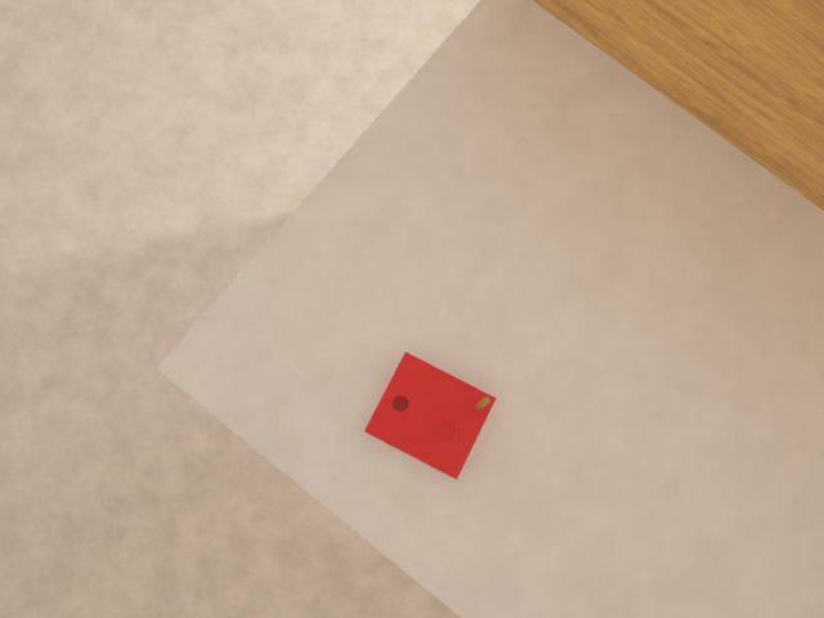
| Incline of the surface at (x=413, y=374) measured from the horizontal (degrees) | 0° |
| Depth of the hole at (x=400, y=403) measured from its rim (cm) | 1.2 centimeters |
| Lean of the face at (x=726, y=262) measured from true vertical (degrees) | 90° |
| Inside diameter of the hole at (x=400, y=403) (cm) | 1.9 centimeters |
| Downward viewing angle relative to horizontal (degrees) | 77° |
